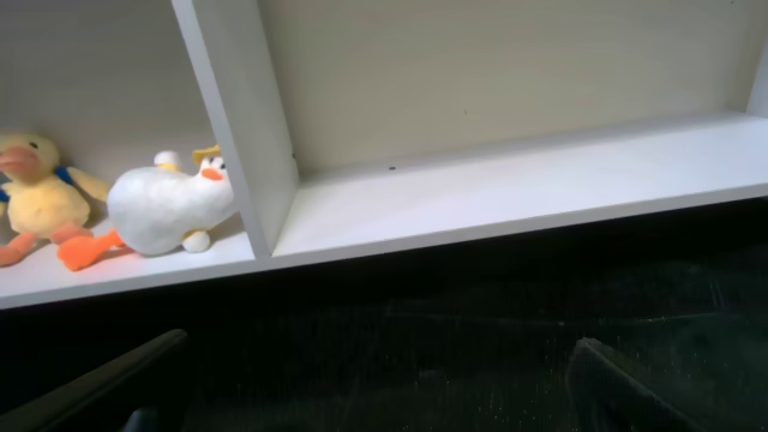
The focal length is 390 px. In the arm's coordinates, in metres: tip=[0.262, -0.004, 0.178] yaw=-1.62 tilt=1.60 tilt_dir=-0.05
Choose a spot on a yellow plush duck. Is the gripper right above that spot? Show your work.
Yellow plush duck: at (49, 209)
Where the gripper would land: below the picture
Error right in the picture ≈ -0.353 m
Error up in the picture ≈ 0.274 m
Picture right, in the arm's axes = (cos(yaw), sin(yaw)) = (cos(-1.62), sin(-1.62)) = (-0.049, -0.999)
Picture up, in the arm's axes = (-sin(yaw), cos(yaw)) = (0.999, -0.049)
Move = error right × picture right + error up × picture up = -0.353 × (-0.049, -0.999) + 0.274 × (0.999, -0.049) = (0.291, 0.339) m
Goal = tip + move = (0.262, -0.004) + (0.291, 0.339) = (0.553, 0.335) m
Length of the move = √(0.291² + 0.339²) = 0.447 m
Lined up (within 0.02 m)? 0.447 ≥ 0.02, so no
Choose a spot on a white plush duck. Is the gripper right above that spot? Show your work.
White plush duck: at (166, 204)
Where the gripper would land: below the picture
Error right in the picture ≈ -0.198 m
Error up in the picture ≈ 0.226 m
Picture right, in the arm's axes = (cos(yaw), sin(yaw)) = (cos(-1.62), sin(-1.62)) = (-0.049, -0.999)
Picture up, in the arm's axes = (-sin(yaw), cos(yaw)) = (0.999, -0.049)
Move = error right × picture right + error up × picture up = -0.198 × (-0.049, -0.999) + 0.226 × (0.999, -0.049) = (0.235, 0.187) m
Goal = tip + move = (0.262, -0.004) + (0.235, 0.187) = (0.497, 0.183) m
Length of the move = √(0.235² + 0.187²) = 0.300 m
Lined up (within 0.02 m)? 0.300 ≥ 0.02, so no
